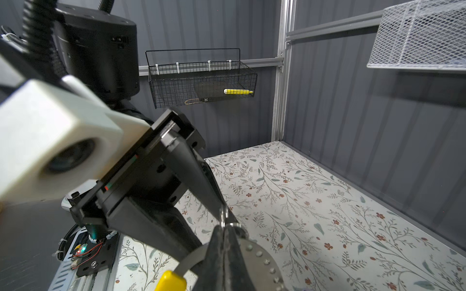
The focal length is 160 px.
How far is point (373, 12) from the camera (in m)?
0.431
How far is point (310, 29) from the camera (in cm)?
61.0
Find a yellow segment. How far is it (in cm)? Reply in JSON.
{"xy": [228, 91], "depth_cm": 58.2}
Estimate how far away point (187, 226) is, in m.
0.143
